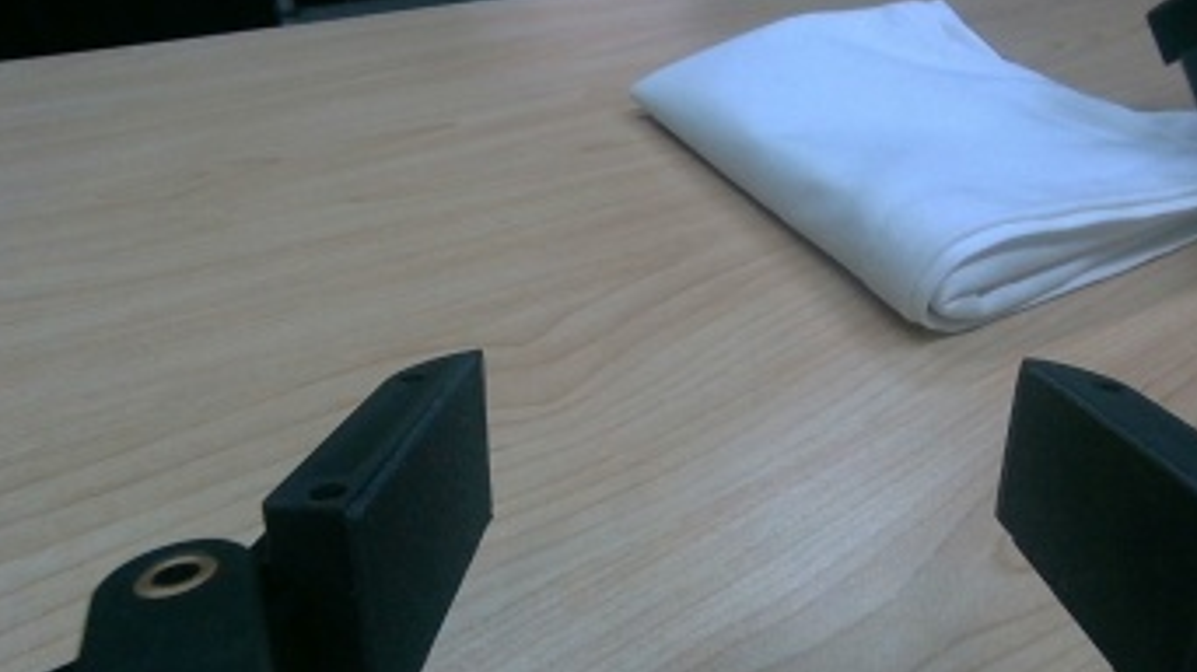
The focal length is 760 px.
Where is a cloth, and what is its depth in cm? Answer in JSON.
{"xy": [960, 145], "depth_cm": 25.2}
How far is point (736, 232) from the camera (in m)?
0.26
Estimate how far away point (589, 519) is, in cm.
16.0
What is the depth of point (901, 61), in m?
0.31
